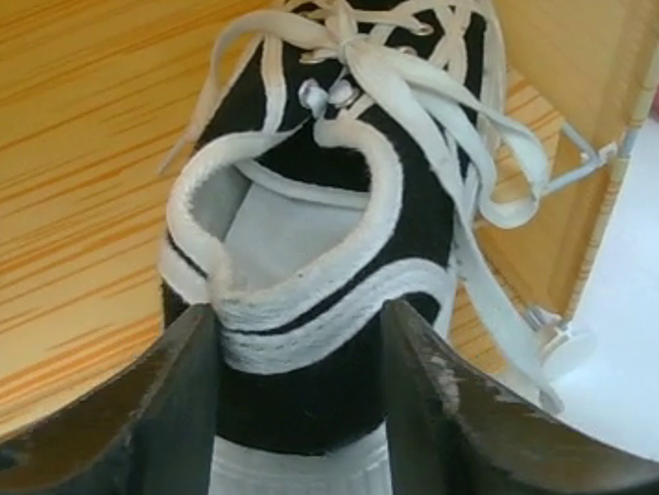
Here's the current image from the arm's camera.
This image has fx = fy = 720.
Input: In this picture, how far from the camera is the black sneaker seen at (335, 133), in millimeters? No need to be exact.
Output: 190 mm.
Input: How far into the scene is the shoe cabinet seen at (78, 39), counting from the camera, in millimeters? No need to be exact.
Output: 327 mm.
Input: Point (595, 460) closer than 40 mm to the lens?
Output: No.
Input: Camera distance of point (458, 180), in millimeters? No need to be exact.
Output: 199 mm.
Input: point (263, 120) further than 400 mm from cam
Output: No.
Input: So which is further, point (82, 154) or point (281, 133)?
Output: Point (82, 154).
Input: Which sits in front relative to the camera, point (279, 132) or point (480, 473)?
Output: Point (480, 473).
